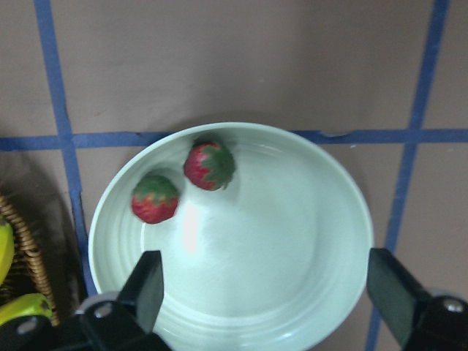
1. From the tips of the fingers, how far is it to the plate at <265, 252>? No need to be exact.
4 inches from the fingertips.
